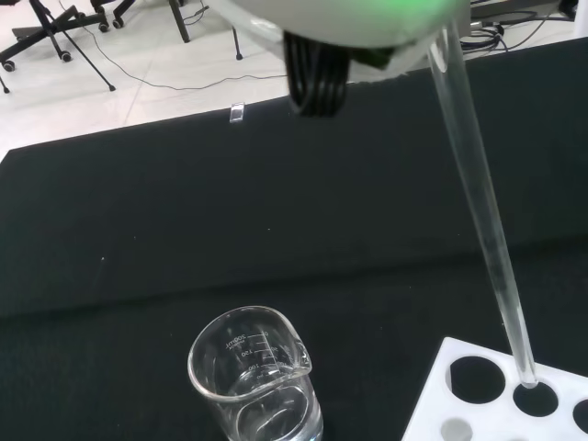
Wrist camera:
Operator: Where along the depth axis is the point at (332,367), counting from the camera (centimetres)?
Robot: About 43.4 cm.
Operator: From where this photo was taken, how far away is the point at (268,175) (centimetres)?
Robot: About 64.1 cm.
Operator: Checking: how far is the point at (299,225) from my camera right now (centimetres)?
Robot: About 56.5 cm.
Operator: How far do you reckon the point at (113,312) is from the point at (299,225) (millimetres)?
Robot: About 196 mm.
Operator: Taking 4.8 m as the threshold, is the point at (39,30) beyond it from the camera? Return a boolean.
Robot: False
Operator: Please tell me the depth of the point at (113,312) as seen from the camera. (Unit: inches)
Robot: About 20.8 in.
